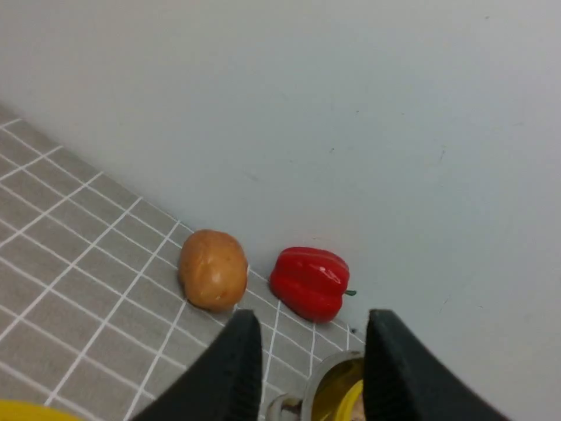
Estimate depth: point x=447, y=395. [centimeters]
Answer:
8.0 cm.
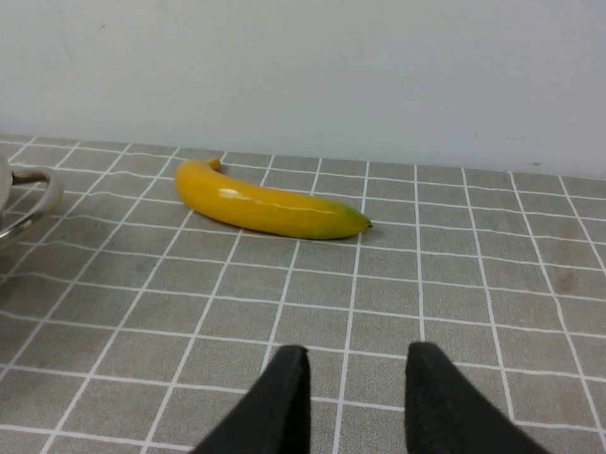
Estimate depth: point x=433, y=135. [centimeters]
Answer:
56.0 cm.
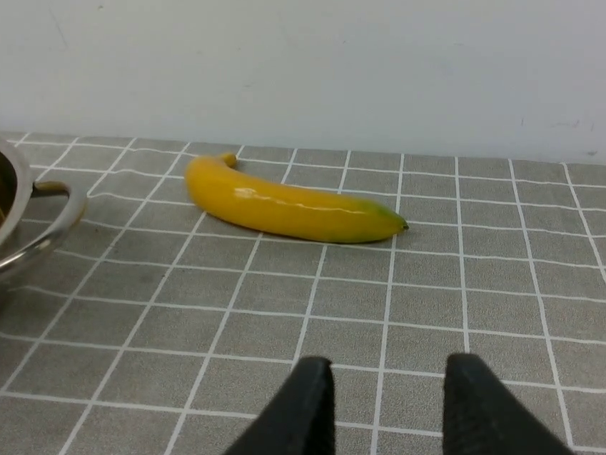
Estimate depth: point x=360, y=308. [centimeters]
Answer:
39.2 cm.
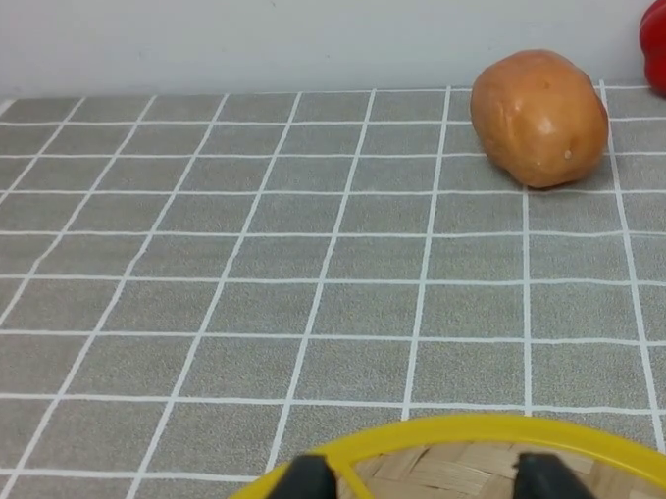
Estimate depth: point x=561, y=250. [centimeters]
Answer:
37.1 cm.
